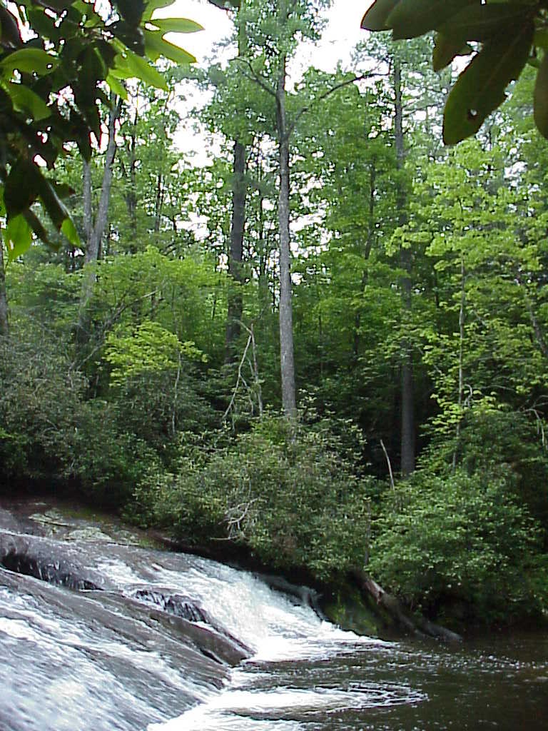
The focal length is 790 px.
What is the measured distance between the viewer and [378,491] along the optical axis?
16.0 metres

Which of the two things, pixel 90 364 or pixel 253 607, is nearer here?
pixel 253 607

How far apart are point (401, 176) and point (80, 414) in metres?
9.48

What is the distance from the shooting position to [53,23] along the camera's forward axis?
1640 mm

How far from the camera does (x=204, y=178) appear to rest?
2522cm

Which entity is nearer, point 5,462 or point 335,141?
point 5,462

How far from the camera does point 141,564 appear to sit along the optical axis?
10.8 metres

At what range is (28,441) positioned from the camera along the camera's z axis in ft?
45.8

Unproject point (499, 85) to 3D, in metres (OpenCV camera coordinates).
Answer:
(0.30, -0.37, 1.05)

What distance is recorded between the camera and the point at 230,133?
20.0m

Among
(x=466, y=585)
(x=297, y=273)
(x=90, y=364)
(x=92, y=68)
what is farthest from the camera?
(x=297, y=273)

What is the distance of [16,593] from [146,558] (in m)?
3.70

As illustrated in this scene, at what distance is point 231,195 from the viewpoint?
79.3 feet

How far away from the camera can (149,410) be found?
16.2 metres

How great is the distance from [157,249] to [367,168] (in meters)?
5.83

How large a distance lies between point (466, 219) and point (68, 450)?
26.8 ft

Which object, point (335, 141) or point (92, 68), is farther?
point (335, 141)

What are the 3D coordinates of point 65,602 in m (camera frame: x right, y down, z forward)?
(-2.05, 2.33, 7.79)

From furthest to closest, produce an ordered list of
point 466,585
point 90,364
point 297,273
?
point 297,273, point 90,364, point 466,585

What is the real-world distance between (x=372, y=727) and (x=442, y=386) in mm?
10934

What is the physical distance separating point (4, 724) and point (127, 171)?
2262 centimetres

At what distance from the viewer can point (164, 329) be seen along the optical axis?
17.8 m

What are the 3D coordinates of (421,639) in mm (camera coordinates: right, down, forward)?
(2039, 3797, 10961)
